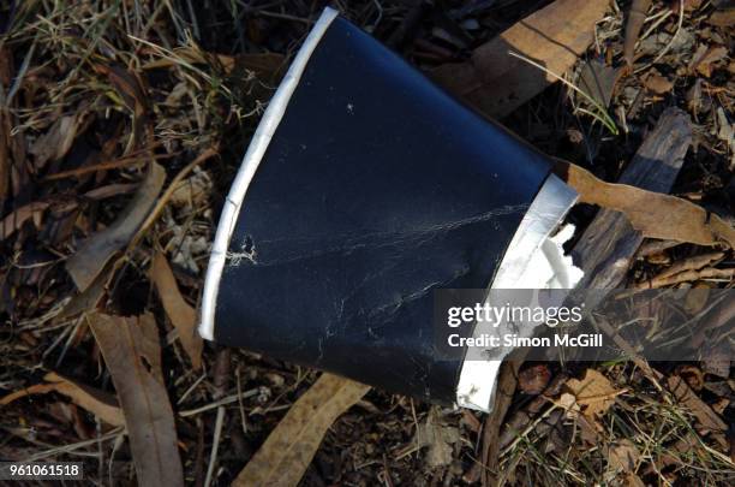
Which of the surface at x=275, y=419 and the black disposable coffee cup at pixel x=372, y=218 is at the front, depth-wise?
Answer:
black disposable coffee cup at pixel x=372, y=218
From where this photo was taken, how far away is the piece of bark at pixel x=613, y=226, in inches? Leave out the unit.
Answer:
12.9
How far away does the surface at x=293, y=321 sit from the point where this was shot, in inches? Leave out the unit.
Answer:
11.8
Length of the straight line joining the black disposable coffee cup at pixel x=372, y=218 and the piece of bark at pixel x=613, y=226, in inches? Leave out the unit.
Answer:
2.9
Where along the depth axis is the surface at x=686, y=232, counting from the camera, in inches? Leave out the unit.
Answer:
12.9
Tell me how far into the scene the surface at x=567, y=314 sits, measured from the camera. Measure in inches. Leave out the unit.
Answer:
12.9
